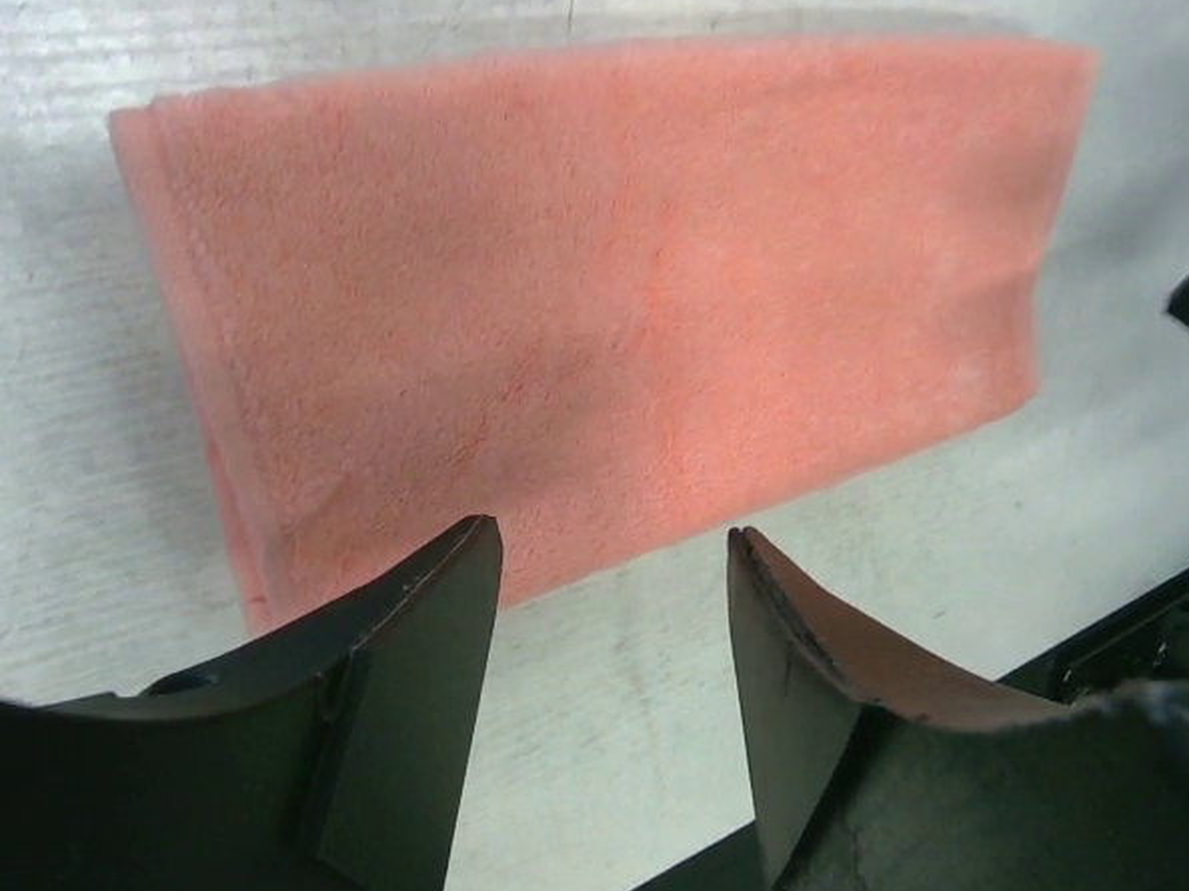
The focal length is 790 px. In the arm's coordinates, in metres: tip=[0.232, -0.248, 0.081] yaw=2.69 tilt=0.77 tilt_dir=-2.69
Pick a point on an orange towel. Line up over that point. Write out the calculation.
Orange towel: at (611, 299)
Where the gripper would land: (509, 463)
Gap right in the image ≈ 0.027 m
Gap up in the image ≈ 0.039 m
Image right, in the arm's axes = (cos(yaw), sin(yaw)) = (cos(2.69), sin(2.69)) = (-0.900, 0.436)
Image up, in the arm's axes = (-sin(yaw), cos(yaw)) = (-0.436, -0.900)
Move = gap right * image right + gap up * image up = 0.027 * (-0.900, 0.436) + 0.039 * (-0.436, -0.900) = (-0.041, -0.023) m
Goal = tip + move = (0.232, -0.248) + (-0.041, -0.023) = (0.191, -0.271) m
Length of the move = sqrt((-0.041)^2 + (-0.023)^2) = 0.047 m
Already lined up (within 0.02 m)? 0.047 >= 0.02, so no
